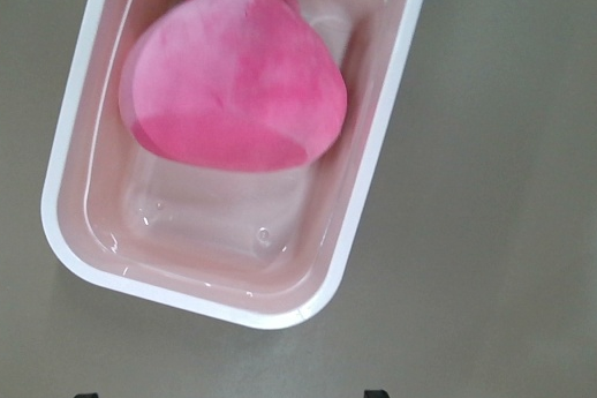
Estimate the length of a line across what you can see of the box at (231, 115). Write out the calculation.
Physical span ~ 23.3 cm
Opposite edges: (70, 74), (378, 153)
Apparent span = sqrt((378 - 70)**2 + (153 - 74)**2) = 318 px
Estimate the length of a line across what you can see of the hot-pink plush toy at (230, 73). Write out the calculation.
Physical span ~ 17.9 cm
Opposite edges: (127, 55), (346, 95)
Apparent span = sqrt((346 - 127)**2 + (95 - 55)**2) = 223 px
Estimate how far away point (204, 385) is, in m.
0.487
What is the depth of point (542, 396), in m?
0.494
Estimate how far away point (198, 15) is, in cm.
32.3
